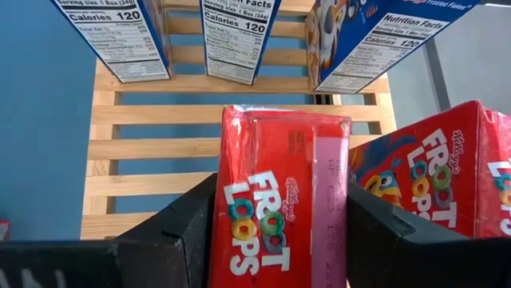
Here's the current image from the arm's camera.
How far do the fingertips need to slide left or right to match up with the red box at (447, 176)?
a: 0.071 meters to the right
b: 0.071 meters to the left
a
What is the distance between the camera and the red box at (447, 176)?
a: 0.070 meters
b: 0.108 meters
b
